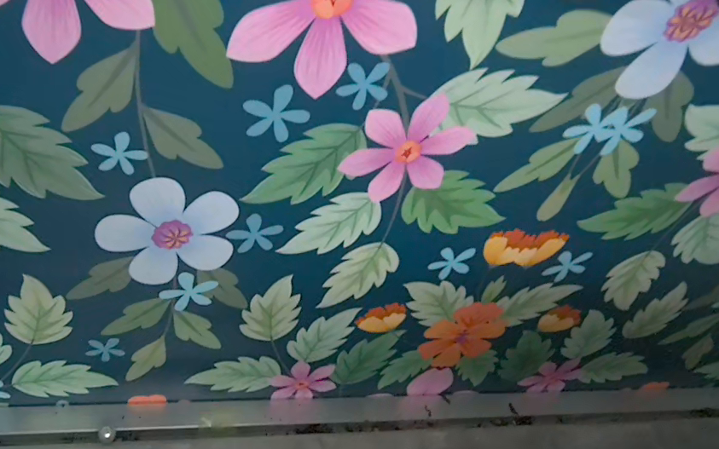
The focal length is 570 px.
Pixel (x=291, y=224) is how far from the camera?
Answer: 36.4 cm
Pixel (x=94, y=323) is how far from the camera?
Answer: 37.9 cm
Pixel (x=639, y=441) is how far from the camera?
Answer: 60.6 cm
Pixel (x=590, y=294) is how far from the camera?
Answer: 51.2 cm
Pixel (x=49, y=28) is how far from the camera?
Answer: 23.0 cm
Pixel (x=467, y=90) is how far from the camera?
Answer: 32.7 cm
